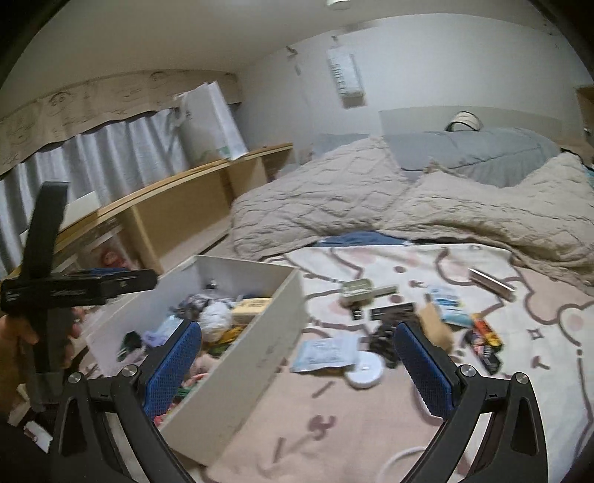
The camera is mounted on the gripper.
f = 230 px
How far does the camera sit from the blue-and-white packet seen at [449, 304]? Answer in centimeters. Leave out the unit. 29.8
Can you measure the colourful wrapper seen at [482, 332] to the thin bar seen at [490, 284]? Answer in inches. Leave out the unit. 4.8
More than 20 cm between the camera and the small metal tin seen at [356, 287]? yep
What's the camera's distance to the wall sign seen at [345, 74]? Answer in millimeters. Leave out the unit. 856
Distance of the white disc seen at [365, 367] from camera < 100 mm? nope
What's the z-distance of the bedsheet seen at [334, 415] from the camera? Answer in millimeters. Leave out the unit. 222
